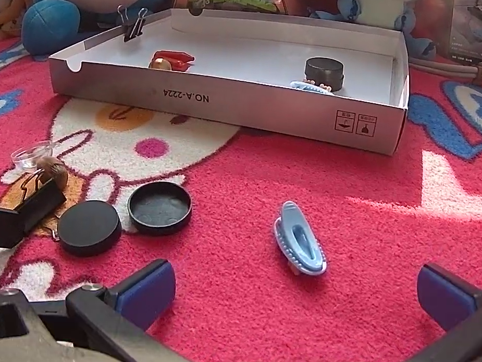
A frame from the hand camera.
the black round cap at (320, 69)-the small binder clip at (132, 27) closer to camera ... the black round cap
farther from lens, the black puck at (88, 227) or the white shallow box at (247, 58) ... the white shallow box
